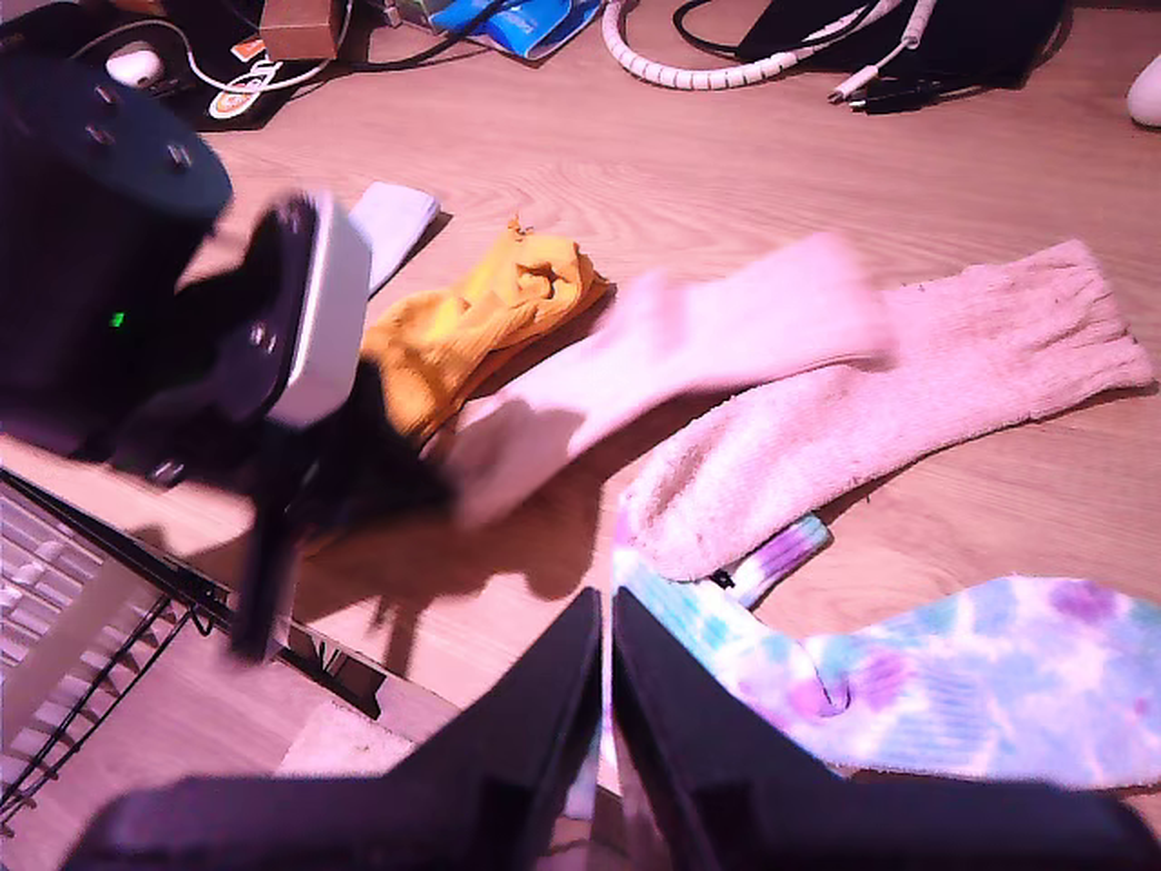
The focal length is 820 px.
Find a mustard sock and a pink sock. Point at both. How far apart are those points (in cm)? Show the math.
Mustard sock: pixel (432, 345), depth ≈ 42.0 cm
Pink sock: pixel (1013, 343), depth ≈ 35.6 cm
Offset across the image ≈ 26.3 cm
Depth offset = 42.0 - 35.6 = 6.4 cm
Distance = √(offset across the image² + depth offset²) = √(26.3² + 6.4²) = 27.1 cm
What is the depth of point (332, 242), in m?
0.237
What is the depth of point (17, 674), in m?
1.253
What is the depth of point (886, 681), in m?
0.274
